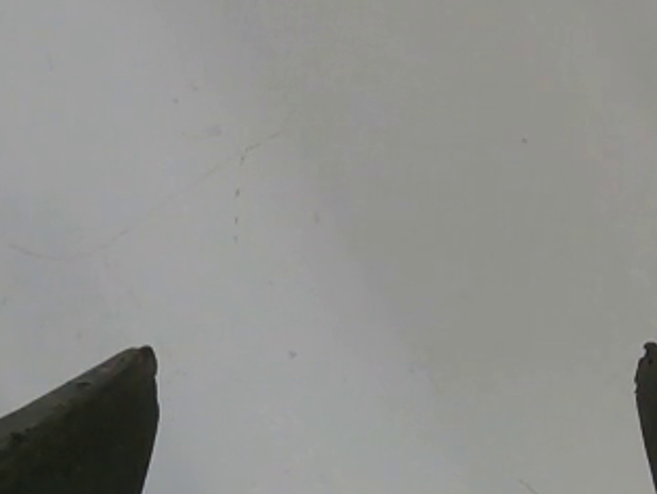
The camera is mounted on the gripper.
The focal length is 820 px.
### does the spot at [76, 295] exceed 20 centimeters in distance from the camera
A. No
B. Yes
B. Yes

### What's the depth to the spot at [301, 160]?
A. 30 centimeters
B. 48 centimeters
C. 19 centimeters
B. 48 centimeters

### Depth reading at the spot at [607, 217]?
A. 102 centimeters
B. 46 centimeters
B. 46 centimeters

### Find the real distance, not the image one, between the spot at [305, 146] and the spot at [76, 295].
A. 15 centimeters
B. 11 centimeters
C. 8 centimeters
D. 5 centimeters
A. 15 centimeters

